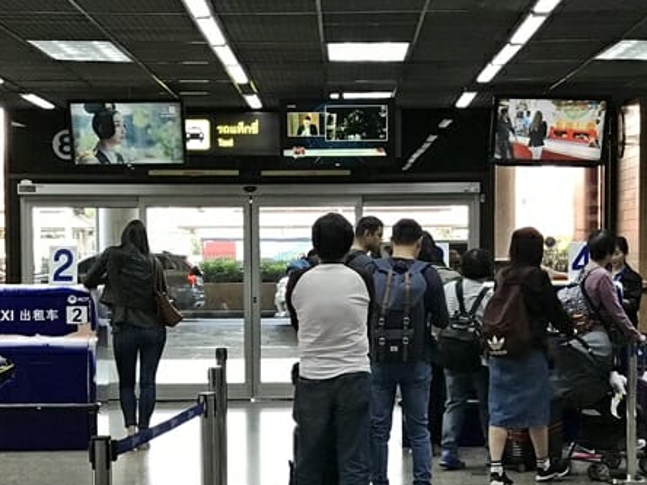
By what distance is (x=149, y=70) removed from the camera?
450 inches

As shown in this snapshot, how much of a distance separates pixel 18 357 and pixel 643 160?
6723 mm

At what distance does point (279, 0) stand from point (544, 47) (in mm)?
2735

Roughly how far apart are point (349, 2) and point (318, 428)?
12.0ft

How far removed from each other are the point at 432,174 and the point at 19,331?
227 inches

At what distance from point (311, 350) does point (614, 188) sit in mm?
8617

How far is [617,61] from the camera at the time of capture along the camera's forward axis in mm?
10942

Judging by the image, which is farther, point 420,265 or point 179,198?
point 179,198

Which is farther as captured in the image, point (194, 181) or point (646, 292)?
point (194, 181)

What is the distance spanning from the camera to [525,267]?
7536mm

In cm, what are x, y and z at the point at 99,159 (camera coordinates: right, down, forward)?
(-210, -78, 1185)

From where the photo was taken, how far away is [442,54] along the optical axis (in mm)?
10606

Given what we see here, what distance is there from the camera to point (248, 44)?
10.1m

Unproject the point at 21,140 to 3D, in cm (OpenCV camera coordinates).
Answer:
(-335, -113, 1405)

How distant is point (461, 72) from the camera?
37.7 feet

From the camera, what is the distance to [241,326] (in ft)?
46.0

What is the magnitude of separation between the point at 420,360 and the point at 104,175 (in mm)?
7759

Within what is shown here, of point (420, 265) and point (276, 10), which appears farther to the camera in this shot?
point (276, 10)

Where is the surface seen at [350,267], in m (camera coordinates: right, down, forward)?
(0.13, 0.12, 6.12)

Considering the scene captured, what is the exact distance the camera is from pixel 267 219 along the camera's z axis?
14.0 meters

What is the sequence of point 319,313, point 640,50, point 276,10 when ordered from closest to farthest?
point 319,313 < point 276,10 < point 640,50

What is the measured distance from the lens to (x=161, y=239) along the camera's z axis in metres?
14.0

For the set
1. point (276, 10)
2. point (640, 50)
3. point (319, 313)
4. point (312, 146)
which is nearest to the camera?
point (319, 313)
